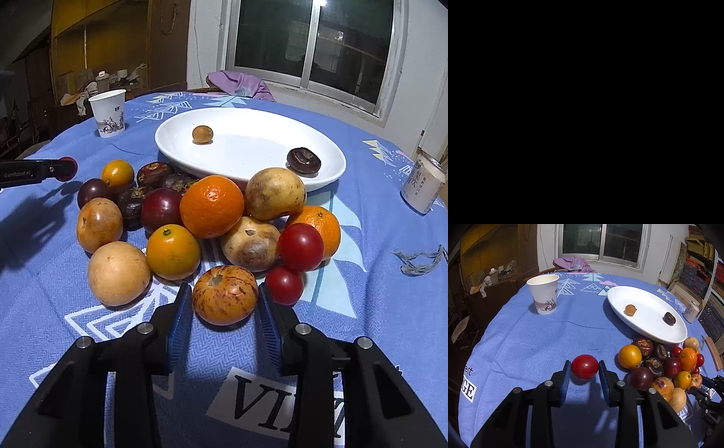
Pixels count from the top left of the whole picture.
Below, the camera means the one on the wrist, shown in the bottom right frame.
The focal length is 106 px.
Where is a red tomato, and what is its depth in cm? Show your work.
Location: (584, 369)
Opposite edges: (584, 354), (584, 380)
Span in pixels = 380 - 354 = 26 px
Actual span ~ 3.0 cm
Distance from the camera = focal length * actual span / span in pixels = 106 * 3.0 / 26 = 12.2 cm
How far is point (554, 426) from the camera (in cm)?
9.5
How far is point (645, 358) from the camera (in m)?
0.161
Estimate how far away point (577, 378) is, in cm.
11.8
